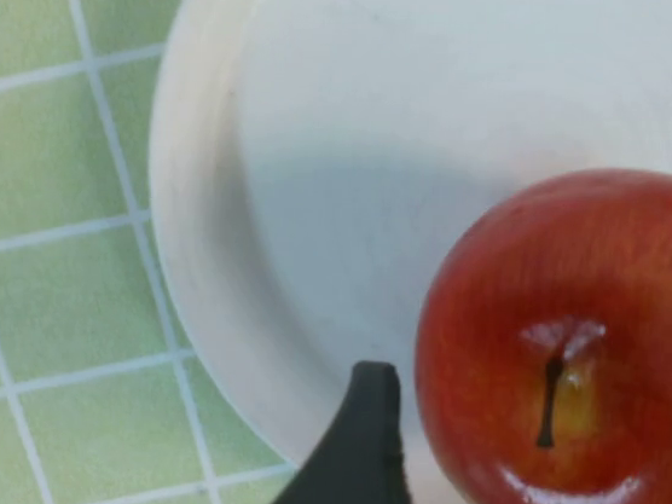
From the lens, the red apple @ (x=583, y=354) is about 4.9 inches away.
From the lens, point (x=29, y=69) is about 7.4 inches away.
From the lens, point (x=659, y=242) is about 4.8 inches away.
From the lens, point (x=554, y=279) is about 4.9 inches away.
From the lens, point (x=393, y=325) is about 7.7 inches away.
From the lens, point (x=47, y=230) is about 7.7 inches away.
